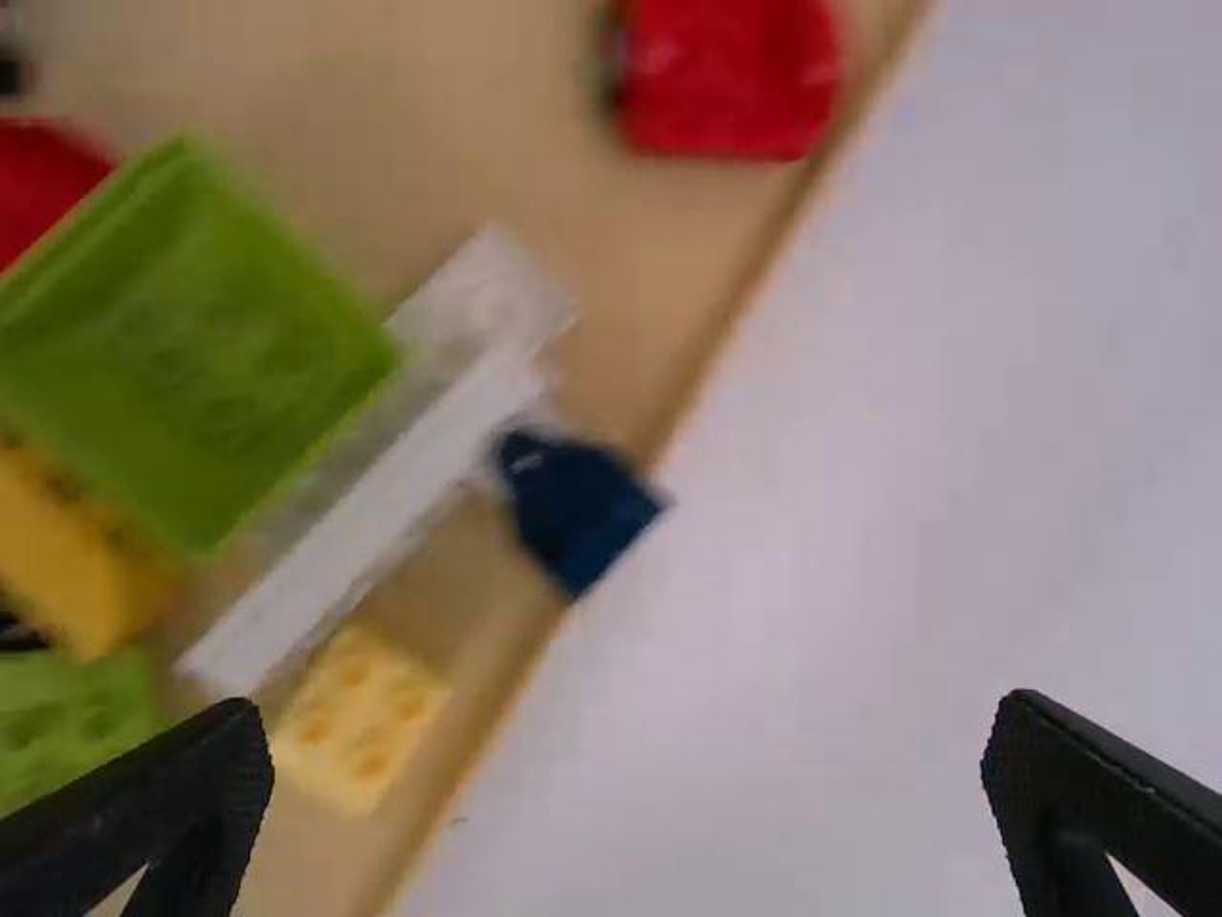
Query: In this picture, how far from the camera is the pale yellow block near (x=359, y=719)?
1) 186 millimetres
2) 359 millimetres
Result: 1
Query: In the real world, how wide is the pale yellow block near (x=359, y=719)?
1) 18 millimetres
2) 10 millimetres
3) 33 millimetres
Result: 3
